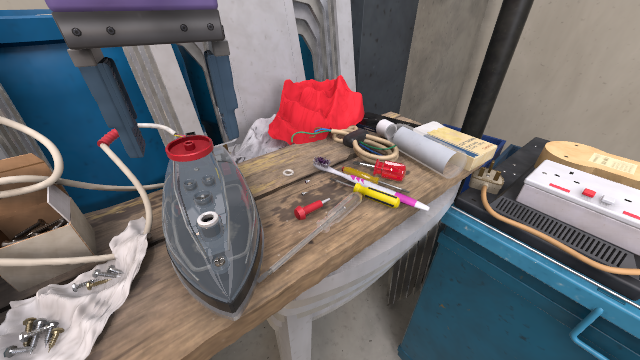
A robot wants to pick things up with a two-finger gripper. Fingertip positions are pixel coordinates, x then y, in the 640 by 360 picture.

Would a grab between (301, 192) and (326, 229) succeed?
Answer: No

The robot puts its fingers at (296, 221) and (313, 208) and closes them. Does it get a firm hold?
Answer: No

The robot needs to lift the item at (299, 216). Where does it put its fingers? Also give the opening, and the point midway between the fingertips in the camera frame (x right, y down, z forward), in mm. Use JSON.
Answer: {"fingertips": [[293, 224], [333, 199]], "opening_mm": 66, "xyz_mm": [-7, 37, 311]}

